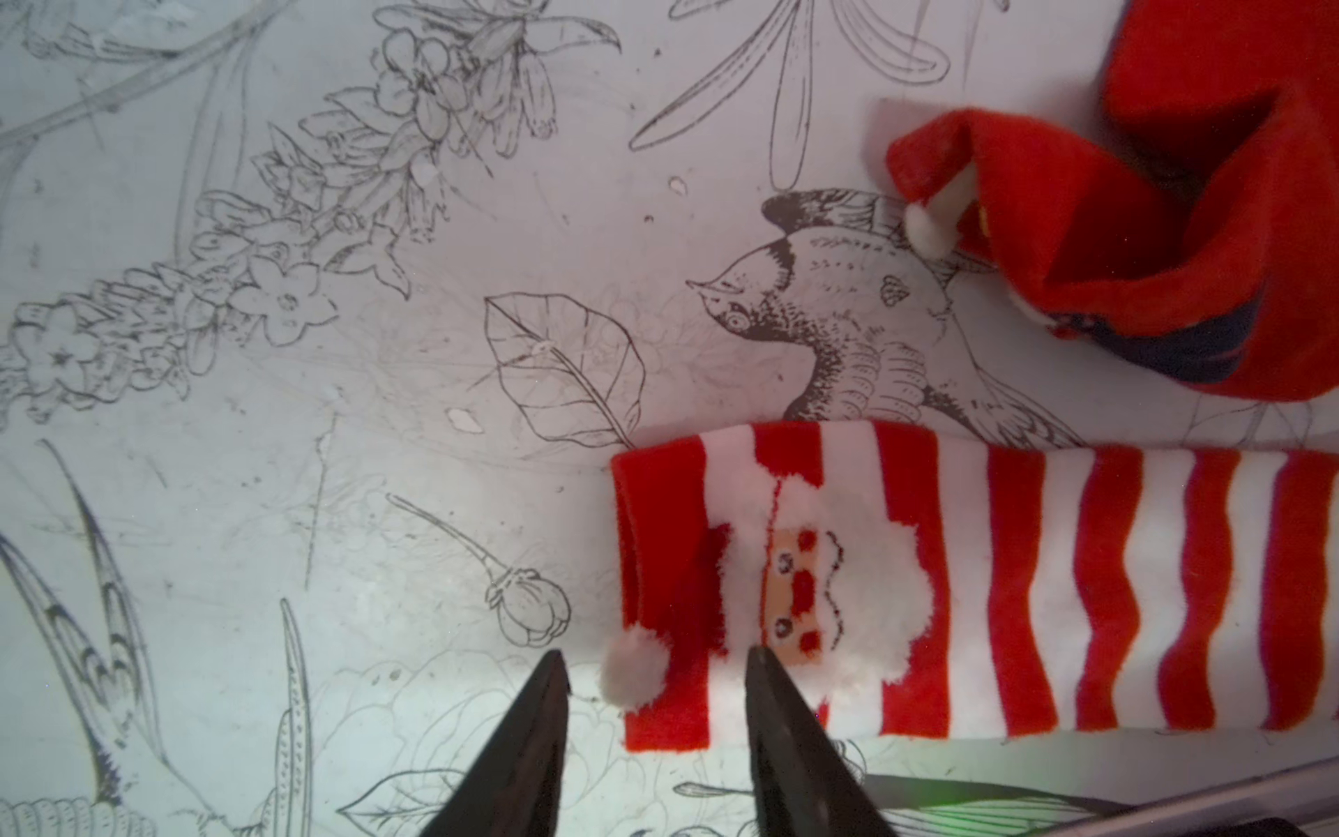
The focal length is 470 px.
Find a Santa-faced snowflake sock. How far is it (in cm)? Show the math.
Pixel: (973, 591)
Edges: (966, 440), (976, 736)
Span in the image = √((976 - 966)² + (736 - 440)²) = 296 px
True span ≈ 7.6 cm
Distance from the camera = focal length × true span / span in the image = 470 × 7.6 / 296 = 12.1 cm
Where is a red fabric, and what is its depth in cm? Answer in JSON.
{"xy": [1123, 228], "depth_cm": 9.9}
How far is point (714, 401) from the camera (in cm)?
12.3
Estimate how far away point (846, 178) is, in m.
0.119
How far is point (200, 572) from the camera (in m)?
0.117
